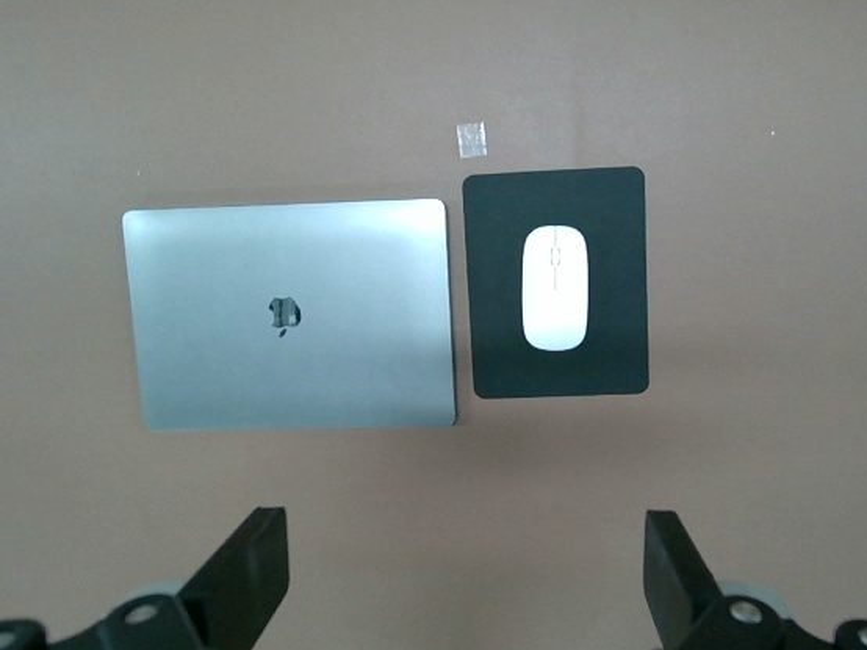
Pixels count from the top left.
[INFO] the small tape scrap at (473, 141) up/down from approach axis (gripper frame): 16.5 cm up
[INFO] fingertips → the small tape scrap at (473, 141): 42.9 cm
